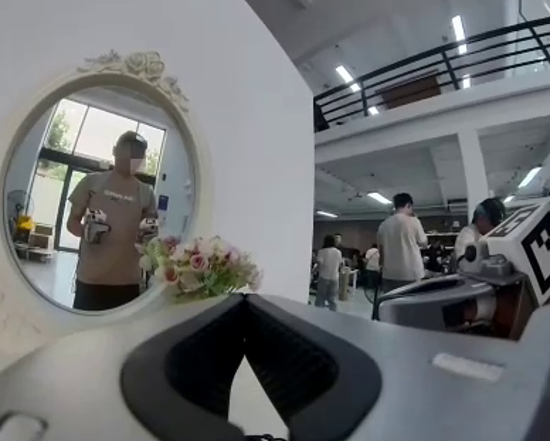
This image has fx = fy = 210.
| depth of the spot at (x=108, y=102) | 14.3 inches |
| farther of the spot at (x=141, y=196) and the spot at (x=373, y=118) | The spot at (x=373, y=118) |
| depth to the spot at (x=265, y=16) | 140.2 inches |
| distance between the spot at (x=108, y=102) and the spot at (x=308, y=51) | 197.0 inches |
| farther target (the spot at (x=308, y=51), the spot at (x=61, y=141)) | The spot at (x=308, y=51) |
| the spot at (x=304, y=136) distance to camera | 40.0 inches |
